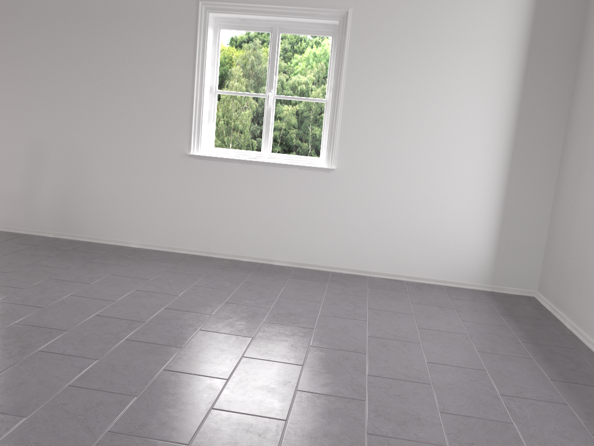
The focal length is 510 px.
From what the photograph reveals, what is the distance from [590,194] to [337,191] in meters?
1.79

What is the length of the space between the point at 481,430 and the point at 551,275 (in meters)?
2.18

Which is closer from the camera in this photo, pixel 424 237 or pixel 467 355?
pixel 467 355

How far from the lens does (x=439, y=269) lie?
165 inches

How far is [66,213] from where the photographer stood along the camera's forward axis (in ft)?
15.0

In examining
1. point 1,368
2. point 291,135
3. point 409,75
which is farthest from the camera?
point 291,135

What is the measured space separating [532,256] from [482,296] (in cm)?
53

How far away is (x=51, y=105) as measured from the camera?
4.43 meters

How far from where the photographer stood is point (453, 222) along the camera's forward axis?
13.5 feet

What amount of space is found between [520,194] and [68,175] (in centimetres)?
378

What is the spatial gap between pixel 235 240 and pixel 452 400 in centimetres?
252

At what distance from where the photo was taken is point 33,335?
8.31 feet

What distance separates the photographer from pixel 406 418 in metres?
2.08

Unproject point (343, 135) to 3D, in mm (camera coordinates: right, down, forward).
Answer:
(370, -705, 4127)

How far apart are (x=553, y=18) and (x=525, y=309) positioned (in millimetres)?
2147

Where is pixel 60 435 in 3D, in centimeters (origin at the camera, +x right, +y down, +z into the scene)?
(-81, 73, 176)

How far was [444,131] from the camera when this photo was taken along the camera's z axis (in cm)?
402

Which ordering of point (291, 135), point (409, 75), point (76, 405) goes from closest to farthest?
point (76, 405) < point (409, 75) < point (291, 135)

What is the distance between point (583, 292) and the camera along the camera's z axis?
3.27 metres

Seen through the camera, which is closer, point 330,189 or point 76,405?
point 76,405

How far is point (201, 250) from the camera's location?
444 cm

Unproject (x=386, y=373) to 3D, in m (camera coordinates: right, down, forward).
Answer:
(0.43, 0.72, 2.48)

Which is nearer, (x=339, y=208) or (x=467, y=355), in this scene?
(x=467, y=355)
